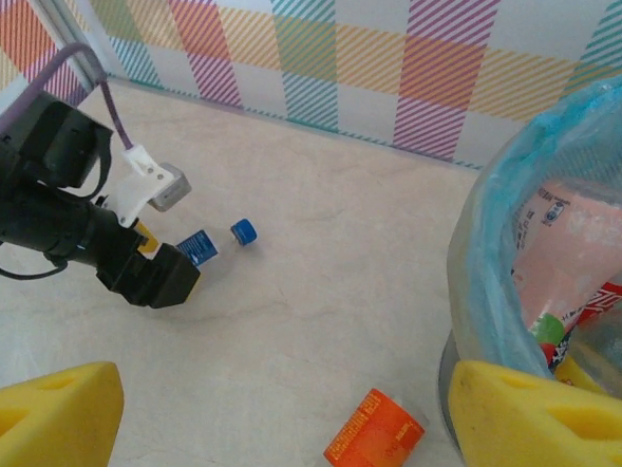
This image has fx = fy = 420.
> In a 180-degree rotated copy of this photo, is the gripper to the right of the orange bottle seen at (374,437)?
yes
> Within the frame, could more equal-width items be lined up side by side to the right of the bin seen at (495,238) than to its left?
no
